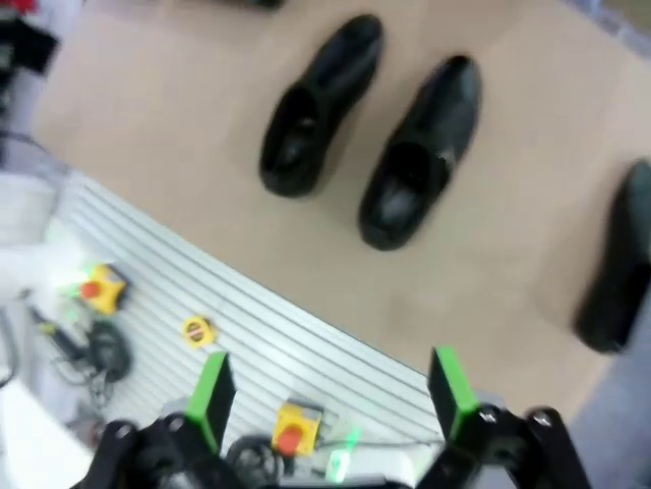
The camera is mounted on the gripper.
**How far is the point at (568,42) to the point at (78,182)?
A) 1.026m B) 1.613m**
A) 1.026m

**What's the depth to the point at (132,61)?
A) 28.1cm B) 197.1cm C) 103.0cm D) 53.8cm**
D) 53.8cm

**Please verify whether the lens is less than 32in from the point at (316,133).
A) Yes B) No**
A) Yes

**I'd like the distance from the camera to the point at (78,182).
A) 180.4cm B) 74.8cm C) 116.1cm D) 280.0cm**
B) 74.8cm

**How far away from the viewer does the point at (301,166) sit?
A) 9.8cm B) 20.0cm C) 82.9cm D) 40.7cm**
D) 40.7cm

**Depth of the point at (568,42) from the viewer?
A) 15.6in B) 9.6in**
A) 15.6in

